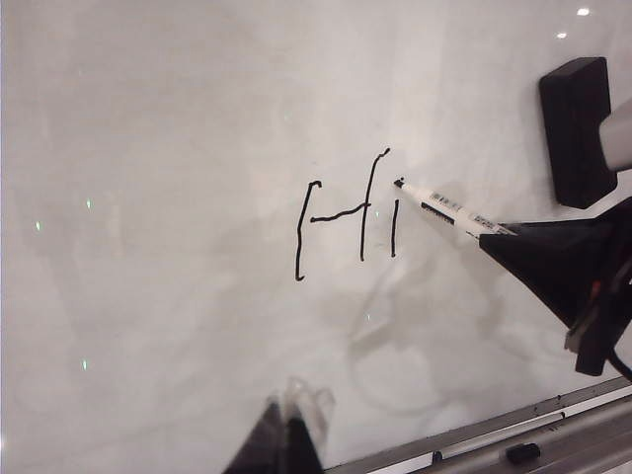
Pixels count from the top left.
**Relative to the surface at (580, 319), how far back does the black eraser @ (579, 128) sit, in centimeters?**
15.2

**What's the distance to the tray @ (569, 427) from the camera position, in centimeters?**
52.5

**the depth at the whiteboard @ (148, 148), in centimeters?**
26.8

**How far back from the lens is the surface at (306, 24), in centimeters?**
28.6

